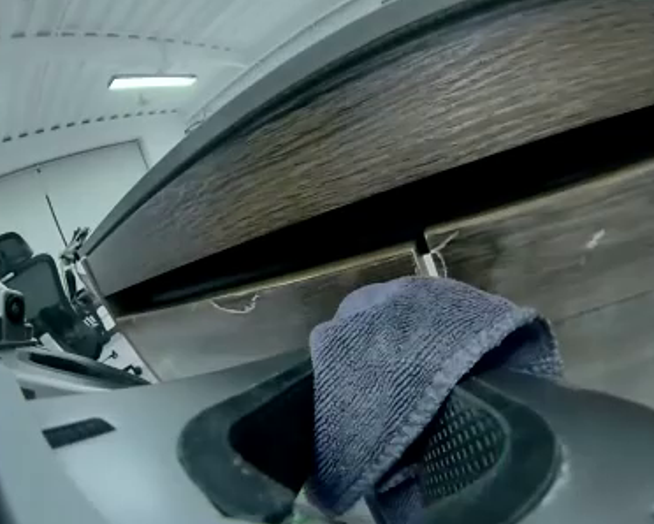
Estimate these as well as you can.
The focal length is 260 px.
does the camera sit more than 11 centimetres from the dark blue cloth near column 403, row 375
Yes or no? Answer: no
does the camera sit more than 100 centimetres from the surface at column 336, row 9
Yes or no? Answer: yes
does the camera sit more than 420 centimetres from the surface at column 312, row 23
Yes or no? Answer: no
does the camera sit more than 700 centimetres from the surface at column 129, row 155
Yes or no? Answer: no
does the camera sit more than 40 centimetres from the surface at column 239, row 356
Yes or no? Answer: no
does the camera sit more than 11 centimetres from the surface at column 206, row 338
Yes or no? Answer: yes
